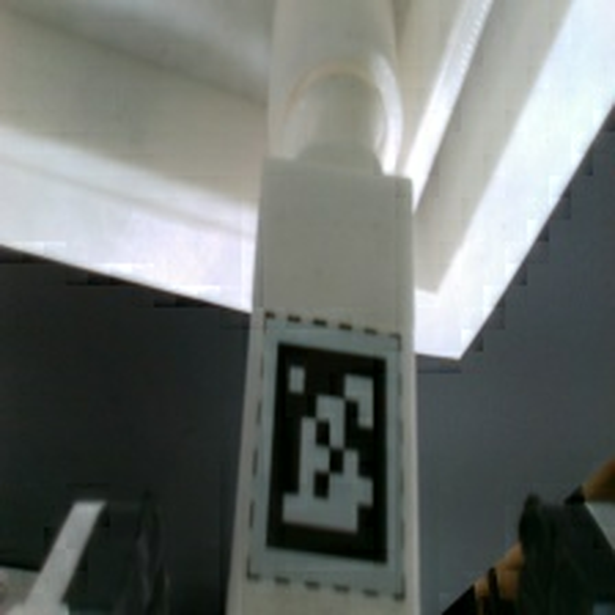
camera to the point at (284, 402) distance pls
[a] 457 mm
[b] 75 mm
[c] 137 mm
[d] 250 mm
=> b
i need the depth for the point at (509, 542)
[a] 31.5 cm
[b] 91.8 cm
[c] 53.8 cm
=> a
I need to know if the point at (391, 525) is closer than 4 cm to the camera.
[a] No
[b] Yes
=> a
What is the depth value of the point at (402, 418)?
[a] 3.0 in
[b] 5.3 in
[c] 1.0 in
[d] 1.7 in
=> a
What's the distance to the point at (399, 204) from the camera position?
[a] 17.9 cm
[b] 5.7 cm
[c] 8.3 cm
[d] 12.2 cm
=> c
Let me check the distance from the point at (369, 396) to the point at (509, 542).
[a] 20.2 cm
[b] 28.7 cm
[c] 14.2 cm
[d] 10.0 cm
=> b
